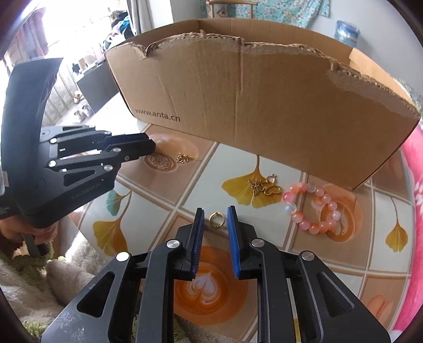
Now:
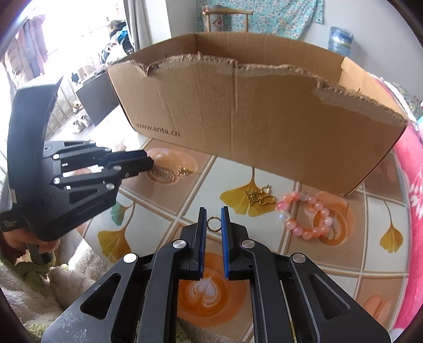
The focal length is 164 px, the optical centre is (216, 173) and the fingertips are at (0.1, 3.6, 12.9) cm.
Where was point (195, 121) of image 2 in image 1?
[196, 105]
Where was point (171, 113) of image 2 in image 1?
[172, 96]
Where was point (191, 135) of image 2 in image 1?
[192, 120]
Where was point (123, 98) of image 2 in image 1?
[121, 83]
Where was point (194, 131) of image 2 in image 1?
[196, 116]
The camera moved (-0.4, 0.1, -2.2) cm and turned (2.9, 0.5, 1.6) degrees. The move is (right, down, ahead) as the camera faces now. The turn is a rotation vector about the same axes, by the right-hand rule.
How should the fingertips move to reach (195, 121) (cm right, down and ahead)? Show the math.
Same point in image 1: (196, 105)
Lens distortion: small
Without the rotation = (196, 105) rotated by (-2.9, -0.5, -1.6) degrees = (193, 115)
Disparity in y = 115 − 121 = -6 px, too small to triangulate
Estimated depth ≈ 15.2 cm
Right of the camera ≈ -2.0 cm
Down from the camera ≈ -5.0 cm
From the fingertips = (right, down, depth) − fingertips = (-2.0, -5.0, 15.2) − (0.1, 3.6, 12.9) = (-2.1, -8.6, 2.3) cm
If I closed now, would that point be between the fingertips? no
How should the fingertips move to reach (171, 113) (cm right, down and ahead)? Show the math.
Same point in image 1: (172, 96)
Lens distortion: too large to triangulate
Estimated depth ≈ 15.3 cm
Right of the camera ≈ -4.4 cm
Down from the camera ≈ -6.1 cm
From the fingertips = (right, down, depth) − fingertips = (-4.4, -6.1, 15.3) − (0.1, 3.6, 12.9) = (-4.5, -9.7, 2.4) cm
If I closed now, would that point be between the fingertips? no
